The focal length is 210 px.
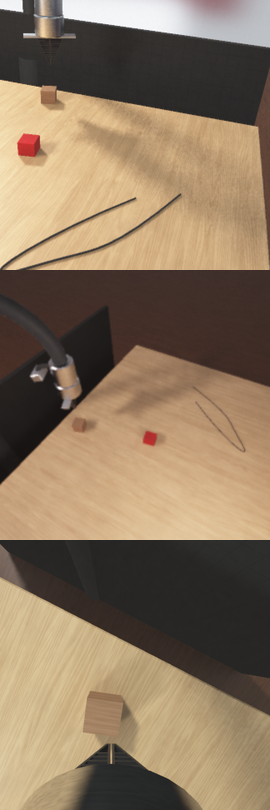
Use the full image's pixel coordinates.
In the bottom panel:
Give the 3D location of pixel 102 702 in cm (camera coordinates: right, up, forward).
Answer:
(-3.5, -3.0, 21.6)

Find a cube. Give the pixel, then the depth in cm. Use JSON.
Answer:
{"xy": [103, 714], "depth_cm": 21.8}

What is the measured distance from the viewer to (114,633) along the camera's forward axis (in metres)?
0.990

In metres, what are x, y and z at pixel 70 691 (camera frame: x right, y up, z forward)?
(-0.081, -0.021, 0.249)

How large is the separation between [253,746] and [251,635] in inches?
14.16

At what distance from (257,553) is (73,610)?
80.5 cm

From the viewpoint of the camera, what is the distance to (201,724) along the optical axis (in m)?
0.275

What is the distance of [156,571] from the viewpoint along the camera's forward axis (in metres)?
0.455

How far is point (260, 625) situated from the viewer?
1.602 feet

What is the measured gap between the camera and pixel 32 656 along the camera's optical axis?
0.238m

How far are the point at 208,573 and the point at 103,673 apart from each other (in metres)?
0.262

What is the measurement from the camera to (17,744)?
24.7 centimetres

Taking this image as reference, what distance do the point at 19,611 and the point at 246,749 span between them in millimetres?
328

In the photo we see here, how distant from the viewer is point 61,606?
3.094 ft

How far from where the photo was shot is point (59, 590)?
0.934 metres
